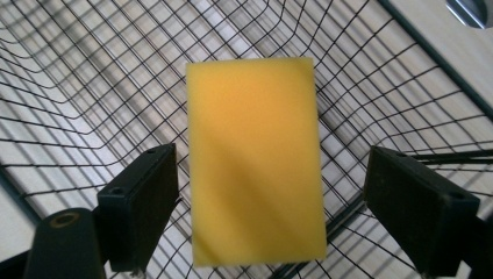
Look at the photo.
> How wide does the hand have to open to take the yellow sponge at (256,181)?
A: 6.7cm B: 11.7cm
A
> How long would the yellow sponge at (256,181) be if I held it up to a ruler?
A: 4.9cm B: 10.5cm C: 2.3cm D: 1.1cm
B
